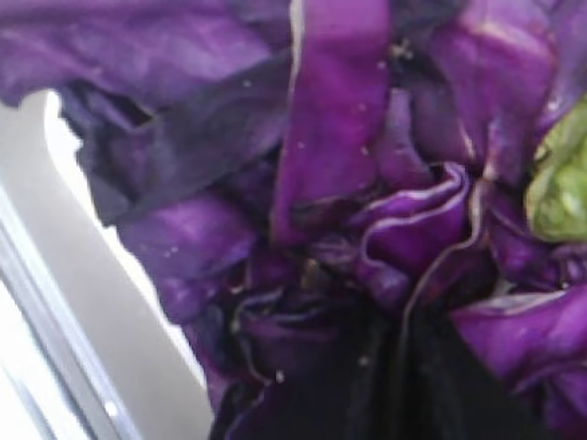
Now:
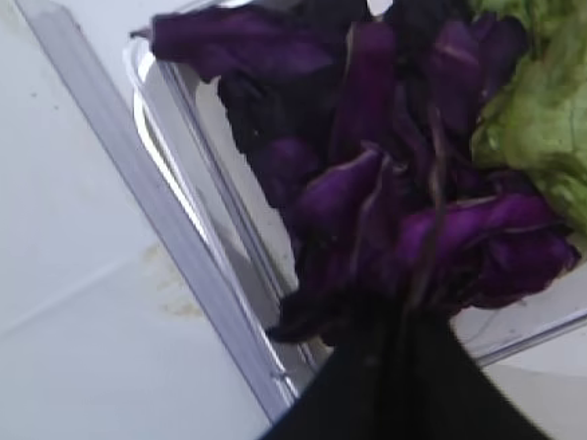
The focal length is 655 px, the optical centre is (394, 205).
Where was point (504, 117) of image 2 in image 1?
out of view
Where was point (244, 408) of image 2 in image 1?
out of view
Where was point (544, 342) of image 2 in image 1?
out of view
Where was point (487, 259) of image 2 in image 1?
[552, 396]
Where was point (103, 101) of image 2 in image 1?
out of view
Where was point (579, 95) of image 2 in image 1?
out of view
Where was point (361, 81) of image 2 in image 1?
[323, 93]
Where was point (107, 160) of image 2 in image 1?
out of view
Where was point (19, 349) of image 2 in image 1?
out of view
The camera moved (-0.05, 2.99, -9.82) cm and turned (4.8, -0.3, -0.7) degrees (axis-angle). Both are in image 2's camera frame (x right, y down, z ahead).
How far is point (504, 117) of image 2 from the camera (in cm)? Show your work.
In image 1: out of view, so can't triangulate
Depth by eye ≈ 21.1 cm
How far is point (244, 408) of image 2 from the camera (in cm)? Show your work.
In image 1: out of view, so can't triangulate
Depth by eye ≈ 25.3 cm
